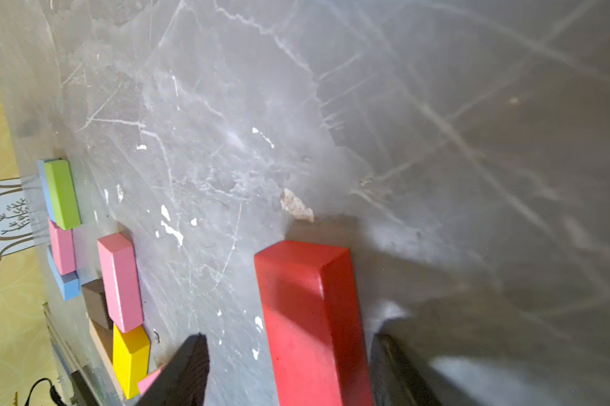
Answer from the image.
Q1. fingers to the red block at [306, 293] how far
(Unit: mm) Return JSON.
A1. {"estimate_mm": 19}

